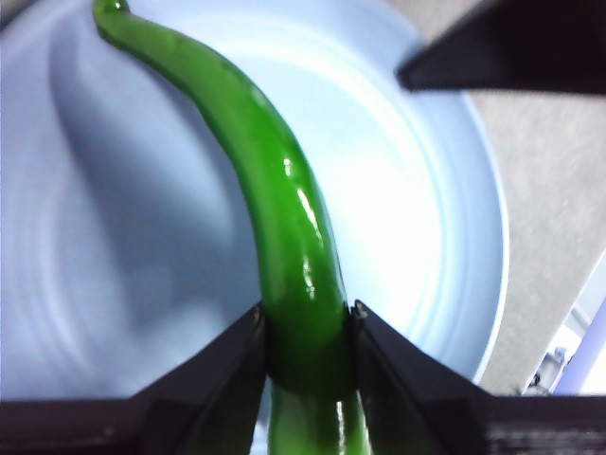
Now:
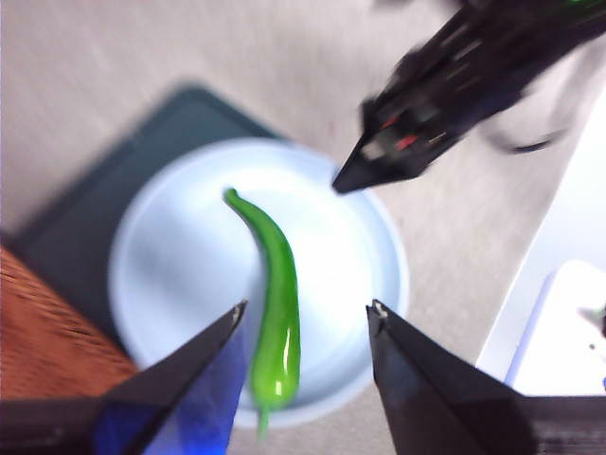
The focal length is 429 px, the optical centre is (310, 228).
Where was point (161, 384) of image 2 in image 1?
on the gripper
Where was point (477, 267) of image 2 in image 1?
[556, 239]
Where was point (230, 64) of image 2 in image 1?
out of view
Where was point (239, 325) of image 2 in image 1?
on the gripper
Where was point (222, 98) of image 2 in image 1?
out of view
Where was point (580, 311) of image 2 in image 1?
out of view
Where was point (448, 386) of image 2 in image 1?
on the gripper
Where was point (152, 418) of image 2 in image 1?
on the gripper
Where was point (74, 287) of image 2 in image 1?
out of view
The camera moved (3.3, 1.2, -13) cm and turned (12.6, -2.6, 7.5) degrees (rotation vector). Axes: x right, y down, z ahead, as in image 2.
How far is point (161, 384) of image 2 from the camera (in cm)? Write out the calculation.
Same point in image 1: it moves with the camera, so can't triangulate
Depth by eye ≈ 8.3 cm
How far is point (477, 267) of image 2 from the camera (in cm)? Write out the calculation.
Same point in image 1: (556, 239)
Lens distortion: small
With the camera's turn undone = (556, 239) rotated by (-12.6, 2.6, -7.5) degrees = (594, 301)
Disparity in x = 594 - 477 = 117 px
Pixels from centre = 594 - 310 = 284 px
Depth = (focal length × move right - pixels from centre × move ahead) / disparity = (429 × 3.3 - 284 × (-13)) / 117 = (1415.7 - (-3692)) / 117 = 5107.7 / 117 = 43.7 cm
